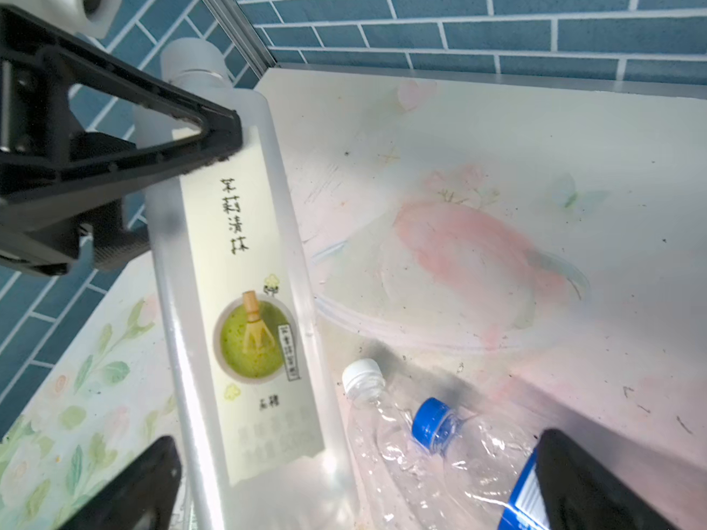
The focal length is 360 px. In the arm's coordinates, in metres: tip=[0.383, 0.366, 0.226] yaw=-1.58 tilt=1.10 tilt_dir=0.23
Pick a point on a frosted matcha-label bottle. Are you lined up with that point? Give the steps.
Frosted matcha-label bottle: pixel (250, 302)
Going straight down, the gripper lands at: (477, 482)
Offset right in the image ≈ -0.040 m
Offset up in the image ≈ 0.048 m
Image right, in the arm's axes = (cos(yaw), sin(yaw)) = (cos(-1.58), sin(-1.58)) = (-0.009, -1.000)
Image up, in the arm's axes = (-sin(yaw), cos(yaw)) = (1.000, -0.009)
Move = offset right * image right + offset up * image up = -0.040 * (-0.009, -1.000) + 0.048 * (1.000, -0.009) = (0.048, 0.040) m
Goal = tip + move = (0.383, 0.366) + (0.048, 0.040) = (0.431, 0.406) m
Length of the move = sqrt(0.048^2 + 0.040^2) = 0.062 m
Lined up (within 0.02 m)? 0.062 >= 0.02, so no
